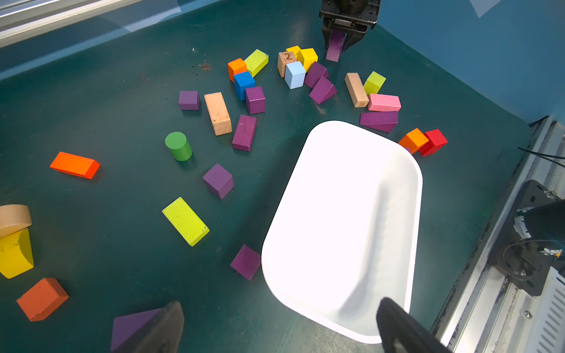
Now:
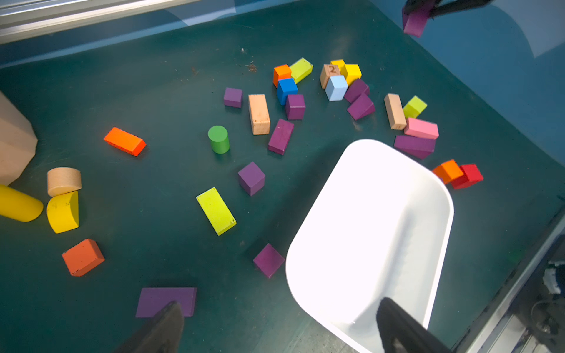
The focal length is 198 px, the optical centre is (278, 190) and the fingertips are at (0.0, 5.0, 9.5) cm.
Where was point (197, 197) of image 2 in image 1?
[163, 210]
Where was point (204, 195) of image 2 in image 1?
[170, 207]
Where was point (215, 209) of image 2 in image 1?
[184, 219]
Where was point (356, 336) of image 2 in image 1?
[346, 321]
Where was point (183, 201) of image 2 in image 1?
[148, 217]
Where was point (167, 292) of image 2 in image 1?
[142, 317]
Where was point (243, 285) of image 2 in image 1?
[225, 292]
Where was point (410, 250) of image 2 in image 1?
[387, 225]
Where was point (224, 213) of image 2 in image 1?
[194, 222]
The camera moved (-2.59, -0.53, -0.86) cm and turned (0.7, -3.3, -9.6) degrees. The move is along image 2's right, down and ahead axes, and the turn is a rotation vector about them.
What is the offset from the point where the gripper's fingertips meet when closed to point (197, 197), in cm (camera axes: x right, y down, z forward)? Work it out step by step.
Same point in image 1: (163, 210)
Lens distortion: small
Without the rotation = (163, 210) rotated by (-0.7, 3.3, 9.6) degrees = (176, 194)
Shift in x = 176 - 197 = -21 px
Pixels from centre = 176 - 278 = -102 px
Depth = (focal length * move right - pixels from centre * move ahead) / shift = (198 * (-2.59) - (-102) * (-0.86)) / (-21) = (-512.82 - 87.72) / (-21) = -600.54 / (-21) = 28.6 cm
Right of the camera = (x - centre x) * depth / focal length = (197 - 278) * 28.6 / 198 = -11.7 cm
Down from the camera = (y - centre y) * depth / focal length = (197 - 190) * 28.6 / 198 = 1.0 cm
From the fingertips = (right, down, depth) - fingertips = (-11.7, 1.0, 28.6) - (0.0, 5.0, 9.5) = (-11.7, -4.0, 19.1) cm
Between the fingers? no
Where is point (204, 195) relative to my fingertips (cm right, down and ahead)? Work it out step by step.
Same point in image 1: (170, 207)
Lens distortion: small
Without the rotation = (170, 207) rotated by (-0.7, 3.3, 9.6) degrees = (183, 192)
Shift in x = 183 - 204 = -21 px
Pixels from centre = 183 - 278 = -95 px
Depth = (focal length * move right - pixels from centre * move ahead) / shift = (198 * (-2.59) - (-95) * (-0.86)) / (-21) = (-512.82 - 81.7) / (-21) = -594.52 / (-21) = 28.3 cm
Right of the camera = (x - centre x) * depth / focal length = (204 - 278) * 28.3 / 198 = -10.6 cm
Down from the camera = (y - centre y) * depth / focal length = (195 - 190) * 28.3 / 198 = 0.7 cm
From the fingertips = (right, down, depth) - fingertips = (-10.6, 0.7, 28.3) - (0.0, 5.0, 9.5) = (-10.6, -4.3, 18.8) cm
Between the fingers? no
